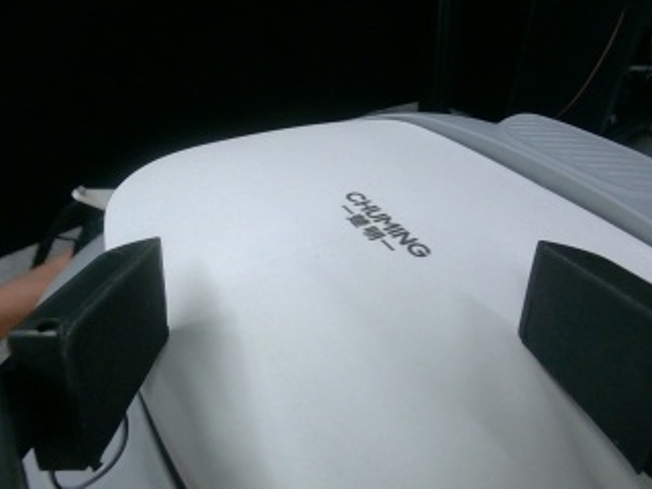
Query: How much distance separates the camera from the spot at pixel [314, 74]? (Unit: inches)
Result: 54.0 in
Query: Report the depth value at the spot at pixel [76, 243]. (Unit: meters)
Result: 0.390 m
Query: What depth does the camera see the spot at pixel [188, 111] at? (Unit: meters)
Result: 1.216 m
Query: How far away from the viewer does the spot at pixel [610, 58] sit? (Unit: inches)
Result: 52.8 in
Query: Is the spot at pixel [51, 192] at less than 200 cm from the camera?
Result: yes
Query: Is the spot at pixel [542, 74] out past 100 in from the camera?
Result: no
